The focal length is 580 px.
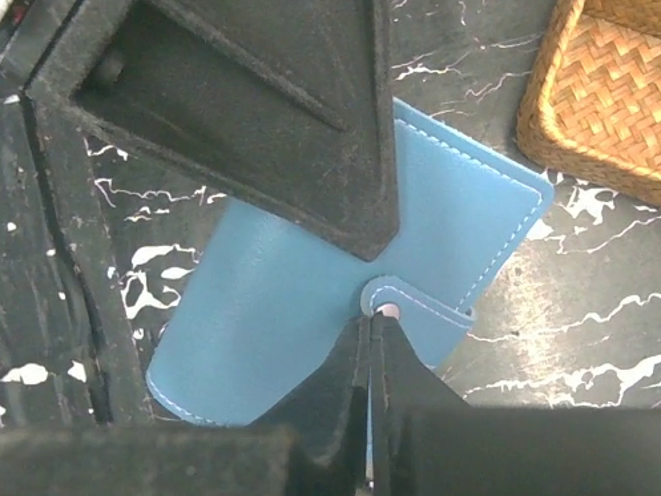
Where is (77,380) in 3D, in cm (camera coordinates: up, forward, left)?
(-8.1, 36.3, 15.3)

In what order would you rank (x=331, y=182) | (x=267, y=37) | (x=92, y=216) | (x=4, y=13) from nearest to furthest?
(x=4, y=13) → (x=267, y=37) → (x=331, y=182) → (x=92, y=216)

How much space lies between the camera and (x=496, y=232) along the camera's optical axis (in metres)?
0.145

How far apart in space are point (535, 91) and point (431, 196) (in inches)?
6.19

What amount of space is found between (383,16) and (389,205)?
0.043m

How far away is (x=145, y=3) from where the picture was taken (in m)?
0.096

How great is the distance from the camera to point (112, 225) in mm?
354

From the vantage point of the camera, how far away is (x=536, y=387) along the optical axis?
0.311 m

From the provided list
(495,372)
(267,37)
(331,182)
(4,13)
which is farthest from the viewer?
(495,372)

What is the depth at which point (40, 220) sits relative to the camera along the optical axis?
14.37 inches

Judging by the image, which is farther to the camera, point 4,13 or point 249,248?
point 249,248

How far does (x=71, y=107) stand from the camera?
90mm

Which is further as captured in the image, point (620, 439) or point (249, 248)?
point (249, 248)

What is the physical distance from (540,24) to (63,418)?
0.363 metres

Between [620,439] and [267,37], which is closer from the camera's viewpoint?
[620,439]

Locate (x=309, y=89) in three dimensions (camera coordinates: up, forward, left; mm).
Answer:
(30, 112, 4)

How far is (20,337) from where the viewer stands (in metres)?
0.368

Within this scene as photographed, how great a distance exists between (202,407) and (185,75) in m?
0.094

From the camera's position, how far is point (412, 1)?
0.320 m

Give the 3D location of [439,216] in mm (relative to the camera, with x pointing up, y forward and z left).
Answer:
(8, 142, -27)

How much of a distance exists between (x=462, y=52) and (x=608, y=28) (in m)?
0.079

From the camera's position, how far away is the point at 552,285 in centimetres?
30.9

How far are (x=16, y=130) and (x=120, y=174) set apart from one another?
0.242 ft
